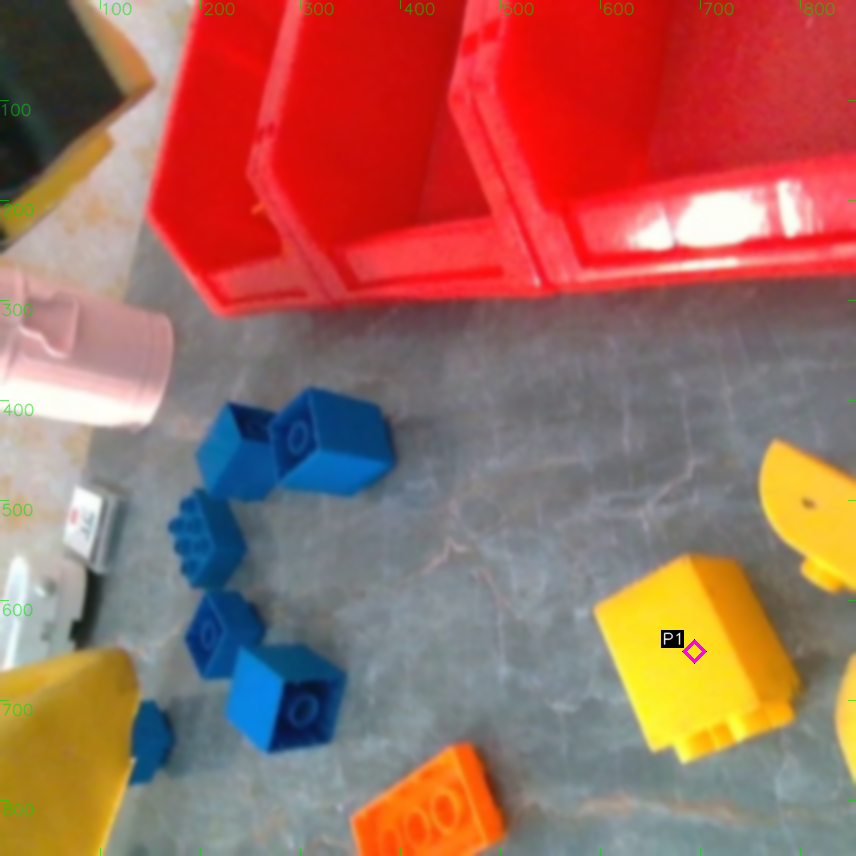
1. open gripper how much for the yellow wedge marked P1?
0.043 meters
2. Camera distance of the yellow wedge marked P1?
0.169 meters
